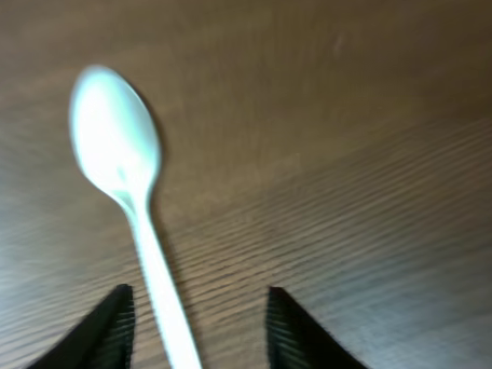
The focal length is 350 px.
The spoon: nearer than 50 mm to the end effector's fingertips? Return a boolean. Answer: false
